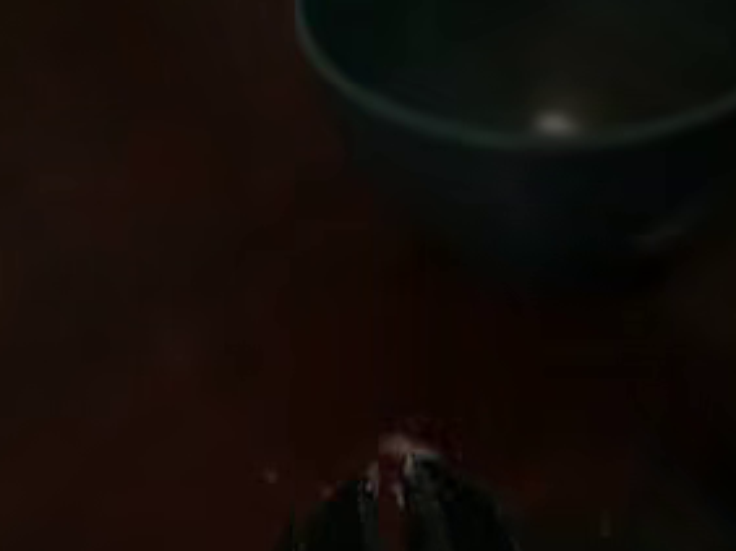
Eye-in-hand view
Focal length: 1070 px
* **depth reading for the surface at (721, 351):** 230 mm
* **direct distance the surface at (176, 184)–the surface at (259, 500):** 112 mm
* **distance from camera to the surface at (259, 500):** 223 mm
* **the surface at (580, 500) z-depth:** 211 mm
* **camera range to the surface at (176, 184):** 301 mm
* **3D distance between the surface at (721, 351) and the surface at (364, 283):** 84 mm
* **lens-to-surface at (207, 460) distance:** 232 mm
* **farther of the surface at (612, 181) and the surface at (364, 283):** The surface at (364, 283)
